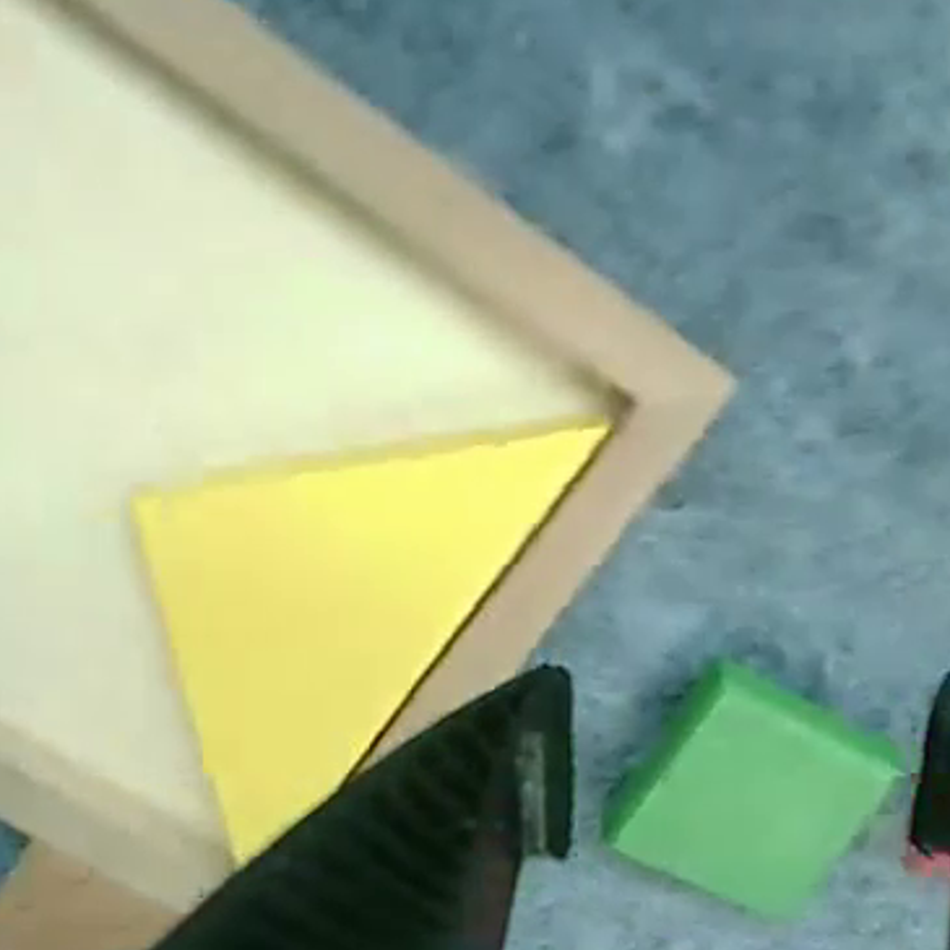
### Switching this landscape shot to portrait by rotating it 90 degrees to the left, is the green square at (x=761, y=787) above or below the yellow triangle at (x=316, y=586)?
Above

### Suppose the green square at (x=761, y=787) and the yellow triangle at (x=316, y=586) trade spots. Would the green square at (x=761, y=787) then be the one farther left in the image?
Yes

